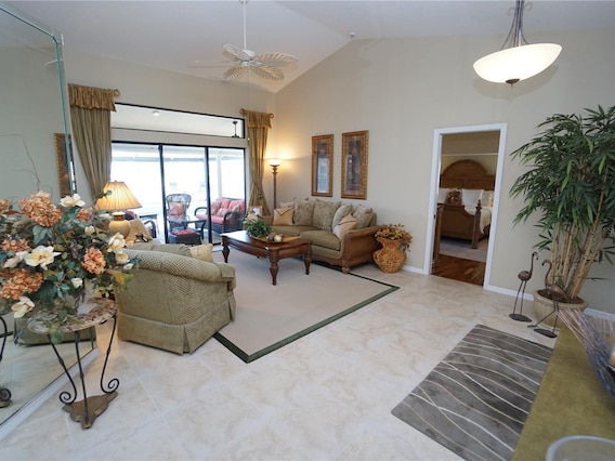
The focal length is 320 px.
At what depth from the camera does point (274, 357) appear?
258 cm

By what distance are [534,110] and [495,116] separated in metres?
0.39

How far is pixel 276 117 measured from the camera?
688 centimetres

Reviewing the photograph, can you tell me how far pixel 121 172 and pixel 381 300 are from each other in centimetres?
454

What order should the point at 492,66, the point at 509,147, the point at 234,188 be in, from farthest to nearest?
1. the point at 234,188
2. the point at 509,147
3. the point at 492,66

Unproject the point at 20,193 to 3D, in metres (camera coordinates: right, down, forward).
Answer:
(-2.05, -0.27, 2.21)

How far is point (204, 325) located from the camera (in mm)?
2699

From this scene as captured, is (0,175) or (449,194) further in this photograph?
(449,194)

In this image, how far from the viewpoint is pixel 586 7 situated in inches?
117

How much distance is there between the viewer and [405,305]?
365 cm

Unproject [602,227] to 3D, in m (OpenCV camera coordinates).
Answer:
(2.74, -0.03, 3.02)

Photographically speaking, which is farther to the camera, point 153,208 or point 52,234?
point 153,208

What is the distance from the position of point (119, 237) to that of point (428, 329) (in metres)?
2.75

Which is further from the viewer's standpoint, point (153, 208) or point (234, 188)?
point (234, 188)

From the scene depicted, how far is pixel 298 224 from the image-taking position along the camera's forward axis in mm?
5884

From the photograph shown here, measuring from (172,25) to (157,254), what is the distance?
3.32 metres

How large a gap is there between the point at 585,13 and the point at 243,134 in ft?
17.2

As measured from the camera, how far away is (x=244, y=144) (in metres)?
6.52

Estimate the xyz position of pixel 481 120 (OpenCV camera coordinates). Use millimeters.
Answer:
(2198, -1395, 4080)

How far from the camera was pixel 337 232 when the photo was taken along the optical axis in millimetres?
4872

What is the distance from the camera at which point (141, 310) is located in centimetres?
261

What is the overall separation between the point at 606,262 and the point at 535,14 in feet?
8.66

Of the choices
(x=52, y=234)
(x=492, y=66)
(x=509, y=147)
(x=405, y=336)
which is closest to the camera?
(x=52, y=234)
